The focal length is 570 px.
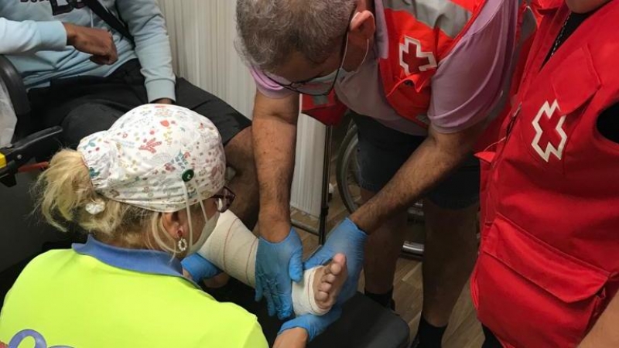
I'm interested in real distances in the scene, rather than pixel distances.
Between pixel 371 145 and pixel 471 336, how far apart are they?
2.48ft

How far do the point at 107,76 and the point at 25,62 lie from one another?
23 centimetres

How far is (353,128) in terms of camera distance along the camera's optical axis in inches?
77.2

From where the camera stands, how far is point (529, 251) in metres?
0.84

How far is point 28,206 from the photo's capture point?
1.96m

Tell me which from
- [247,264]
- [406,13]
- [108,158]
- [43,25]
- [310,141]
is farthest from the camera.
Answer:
[310,141]

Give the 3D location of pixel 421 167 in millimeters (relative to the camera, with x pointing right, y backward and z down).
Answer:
(222, -1129, -13)

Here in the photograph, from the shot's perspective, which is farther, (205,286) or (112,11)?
(112,11)

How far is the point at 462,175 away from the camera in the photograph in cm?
132

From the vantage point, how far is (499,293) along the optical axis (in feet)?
2.98

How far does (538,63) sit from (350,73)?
37 centimetres

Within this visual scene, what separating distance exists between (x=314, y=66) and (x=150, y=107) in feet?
0.95

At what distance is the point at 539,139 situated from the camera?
76cm

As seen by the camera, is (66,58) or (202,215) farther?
(66,58)

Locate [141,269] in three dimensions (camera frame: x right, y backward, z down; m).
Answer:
(-0.25, -0.83, 0.14)

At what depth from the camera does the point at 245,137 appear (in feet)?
5.42

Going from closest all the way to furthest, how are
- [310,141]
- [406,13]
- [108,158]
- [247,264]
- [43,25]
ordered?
[108,158]
[406,13]
[247,264]
[43,25]
[310,141]

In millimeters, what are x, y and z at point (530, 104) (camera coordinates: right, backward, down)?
(310, -797, -98)

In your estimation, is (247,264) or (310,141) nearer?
(247,264)

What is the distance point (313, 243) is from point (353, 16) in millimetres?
1289

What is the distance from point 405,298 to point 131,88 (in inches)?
43.9

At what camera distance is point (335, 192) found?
93.0 inches

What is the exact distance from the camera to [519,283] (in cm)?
87
